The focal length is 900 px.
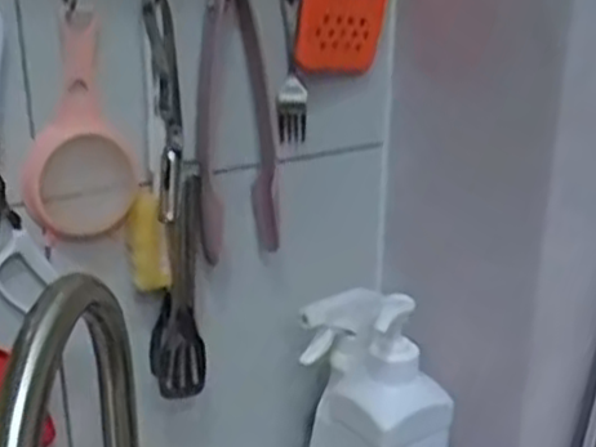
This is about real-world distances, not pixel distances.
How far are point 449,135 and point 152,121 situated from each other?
0.249 m

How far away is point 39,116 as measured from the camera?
605 mm

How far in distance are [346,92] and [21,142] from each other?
0.286 m

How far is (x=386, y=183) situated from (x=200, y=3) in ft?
0.841

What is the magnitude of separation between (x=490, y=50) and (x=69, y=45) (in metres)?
0.290

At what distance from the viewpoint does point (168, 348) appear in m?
0.703

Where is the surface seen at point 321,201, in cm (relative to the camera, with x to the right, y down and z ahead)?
(2.2, -2.0, 82.7)

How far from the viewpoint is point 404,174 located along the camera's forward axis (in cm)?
79.5

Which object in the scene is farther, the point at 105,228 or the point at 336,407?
the point at 336,407

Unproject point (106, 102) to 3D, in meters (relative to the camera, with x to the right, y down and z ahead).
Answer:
(-0.131, -0.082, 0.623)

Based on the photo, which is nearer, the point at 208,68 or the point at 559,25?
the point at 559,25

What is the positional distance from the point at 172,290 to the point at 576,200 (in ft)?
1.068

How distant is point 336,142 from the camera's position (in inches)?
31.45

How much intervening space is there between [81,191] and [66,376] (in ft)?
0.513

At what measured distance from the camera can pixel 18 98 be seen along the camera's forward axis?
23.40 inches

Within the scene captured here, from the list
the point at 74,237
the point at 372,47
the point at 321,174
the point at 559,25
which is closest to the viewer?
the point at 559,25

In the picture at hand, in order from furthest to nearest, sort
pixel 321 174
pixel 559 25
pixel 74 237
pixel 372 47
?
pixel 321 174 → pixel 372 47 → pixel 74 237 → pixel 559 25

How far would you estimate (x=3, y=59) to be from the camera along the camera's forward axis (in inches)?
22.89

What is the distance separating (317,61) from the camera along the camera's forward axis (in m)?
0.680

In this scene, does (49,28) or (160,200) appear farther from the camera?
(160,200)

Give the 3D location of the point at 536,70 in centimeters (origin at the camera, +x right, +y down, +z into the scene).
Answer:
(16.7, -10.7, 63.4)

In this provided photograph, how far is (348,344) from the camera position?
76.2 cm

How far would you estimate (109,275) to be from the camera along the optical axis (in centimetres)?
66.1
